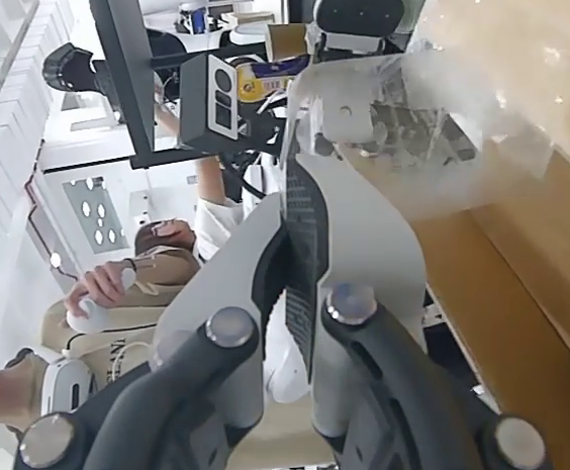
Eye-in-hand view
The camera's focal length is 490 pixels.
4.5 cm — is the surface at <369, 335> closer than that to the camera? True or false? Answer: false
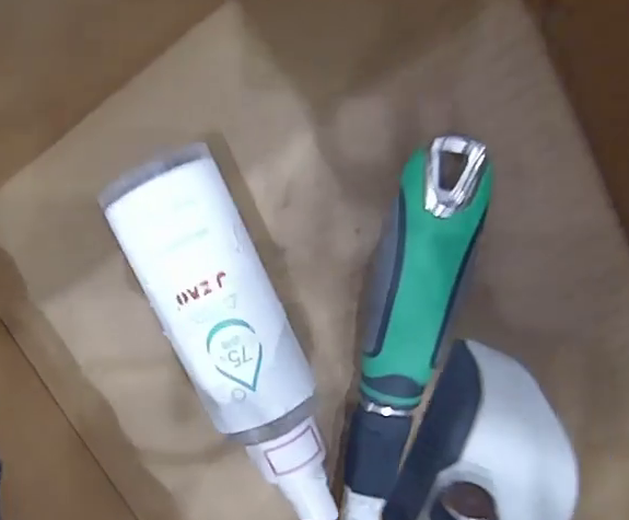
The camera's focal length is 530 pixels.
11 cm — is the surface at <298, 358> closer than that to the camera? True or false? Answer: false
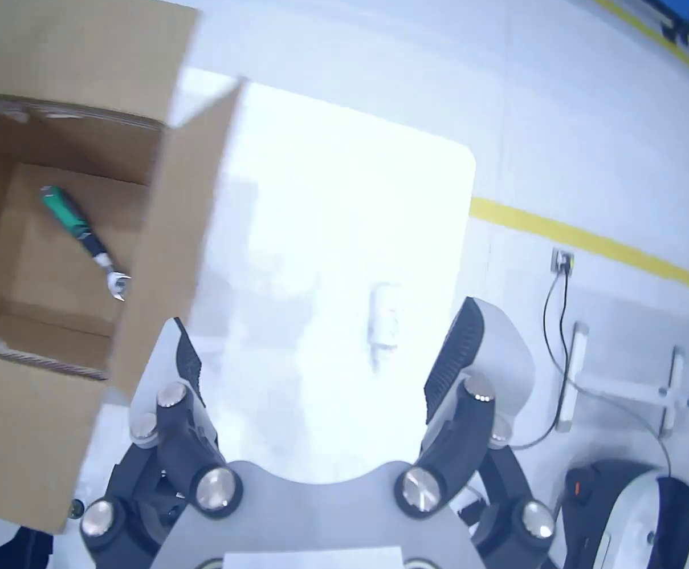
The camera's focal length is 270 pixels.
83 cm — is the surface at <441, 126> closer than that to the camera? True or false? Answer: false
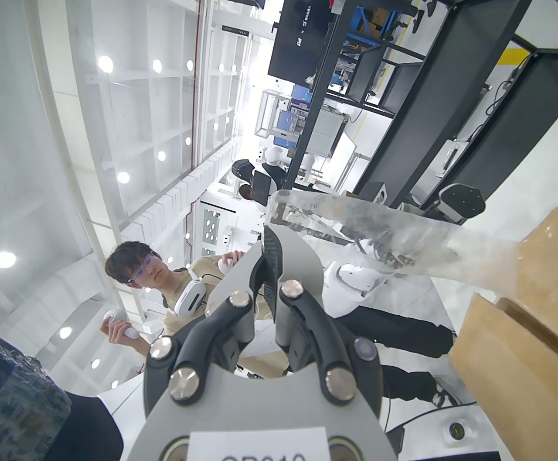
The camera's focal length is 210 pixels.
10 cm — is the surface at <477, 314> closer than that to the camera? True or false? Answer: false
